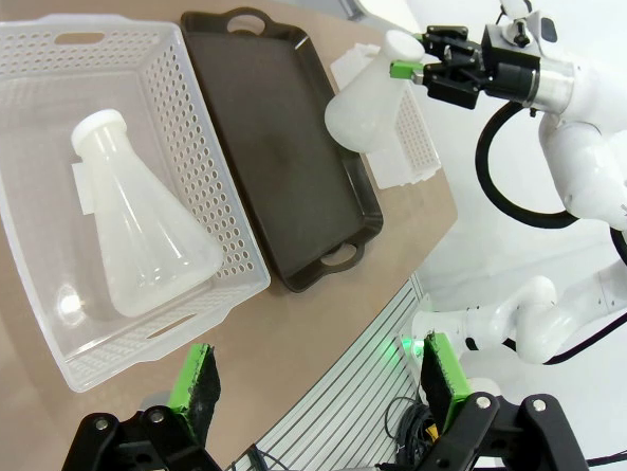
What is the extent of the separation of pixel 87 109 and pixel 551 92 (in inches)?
19.71

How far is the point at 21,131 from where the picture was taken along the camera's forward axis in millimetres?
265

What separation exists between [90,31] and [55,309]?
9.71 inches

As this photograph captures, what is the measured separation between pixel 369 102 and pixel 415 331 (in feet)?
2.316

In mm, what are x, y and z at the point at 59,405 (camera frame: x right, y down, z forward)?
(-211, 142, 247)

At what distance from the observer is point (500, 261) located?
156.4 cm

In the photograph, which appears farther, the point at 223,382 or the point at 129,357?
the point at 223,382

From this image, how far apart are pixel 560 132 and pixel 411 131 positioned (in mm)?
476

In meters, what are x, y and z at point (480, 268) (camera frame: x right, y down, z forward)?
(0.761, 0.148, 1.631)

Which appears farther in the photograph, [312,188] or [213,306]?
[312,188]

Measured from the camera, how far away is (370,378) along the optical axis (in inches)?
32.81

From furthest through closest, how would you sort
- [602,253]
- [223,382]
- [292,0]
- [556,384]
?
[292,0] > [556,384] > [602,253] > [223,382]

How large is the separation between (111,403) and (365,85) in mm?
444

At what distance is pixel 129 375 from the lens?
306 mm

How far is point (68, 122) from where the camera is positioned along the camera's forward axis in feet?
0.995

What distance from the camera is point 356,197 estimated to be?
657mm

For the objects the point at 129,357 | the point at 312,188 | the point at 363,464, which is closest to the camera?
the point at 129,357

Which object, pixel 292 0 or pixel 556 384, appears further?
pixel 292 0

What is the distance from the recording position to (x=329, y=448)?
688 millimetres

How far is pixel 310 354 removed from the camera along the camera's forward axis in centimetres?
49.2

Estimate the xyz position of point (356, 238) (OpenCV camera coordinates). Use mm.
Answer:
(69, 5, 609)

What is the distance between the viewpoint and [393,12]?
1.180m

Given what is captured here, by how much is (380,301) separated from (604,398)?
145.2 centimetres
